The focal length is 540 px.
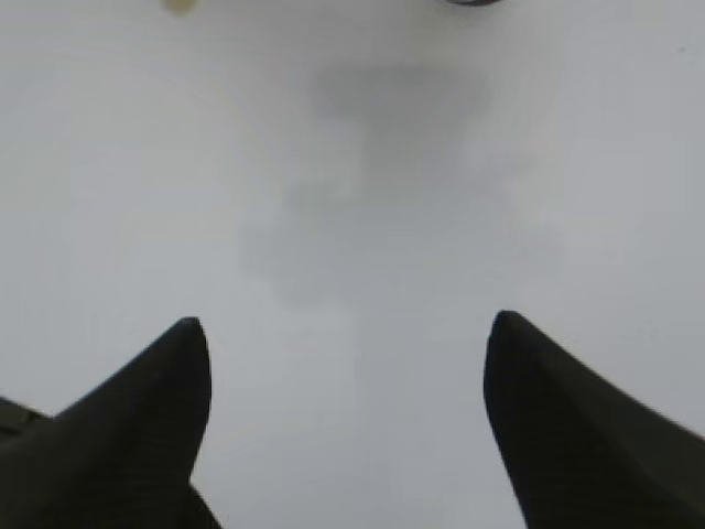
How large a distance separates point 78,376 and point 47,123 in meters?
0.130

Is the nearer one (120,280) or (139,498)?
(139,498)

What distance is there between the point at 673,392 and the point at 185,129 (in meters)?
0.265

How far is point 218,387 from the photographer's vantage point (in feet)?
0.868

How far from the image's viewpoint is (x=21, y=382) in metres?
0.271

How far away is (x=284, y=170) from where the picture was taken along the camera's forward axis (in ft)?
0.887

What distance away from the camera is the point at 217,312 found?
0.267m

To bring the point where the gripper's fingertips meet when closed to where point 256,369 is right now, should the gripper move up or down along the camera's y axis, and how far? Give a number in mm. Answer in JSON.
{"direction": "down", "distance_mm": 36}

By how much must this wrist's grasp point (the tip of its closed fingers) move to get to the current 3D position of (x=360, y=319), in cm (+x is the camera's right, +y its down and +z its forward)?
(0.4, 1.1, 14.1)

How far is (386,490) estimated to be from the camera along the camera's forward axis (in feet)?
0.838

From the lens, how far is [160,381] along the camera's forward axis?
9.2 cm

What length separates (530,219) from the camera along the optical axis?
26.0cm

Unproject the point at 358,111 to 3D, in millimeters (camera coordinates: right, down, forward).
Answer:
(2, -66, 270)

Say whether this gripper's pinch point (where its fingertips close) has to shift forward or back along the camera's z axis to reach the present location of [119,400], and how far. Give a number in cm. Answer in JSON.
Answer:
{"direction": "back", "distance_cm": 3.7}

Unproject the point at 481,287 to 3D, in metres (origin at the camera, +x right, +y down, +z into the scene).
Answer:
(0.061, 0.020, 0.259)

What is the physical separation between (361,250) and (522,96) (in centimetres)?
10.8

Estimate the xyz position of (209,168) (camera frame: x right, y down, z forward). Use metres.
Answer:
(-0.073, -0.038, 0.273)

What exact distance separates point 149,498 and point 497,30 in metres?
0.254

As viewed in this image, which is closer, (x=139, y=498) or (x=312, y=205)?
(x=139, y=498)

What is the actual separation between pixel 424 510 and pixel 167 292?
16.1 cm

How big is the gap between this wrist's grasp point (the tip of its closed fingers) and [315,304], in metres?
0.144

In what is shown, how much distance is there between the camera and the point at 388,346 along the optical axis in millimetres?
260

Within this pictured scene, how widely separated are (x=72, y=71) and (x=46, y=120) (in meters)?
0.029

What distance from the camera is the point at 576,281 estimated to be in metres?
0.256

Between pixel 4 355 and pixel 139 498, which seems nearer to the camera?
pixel 139 498
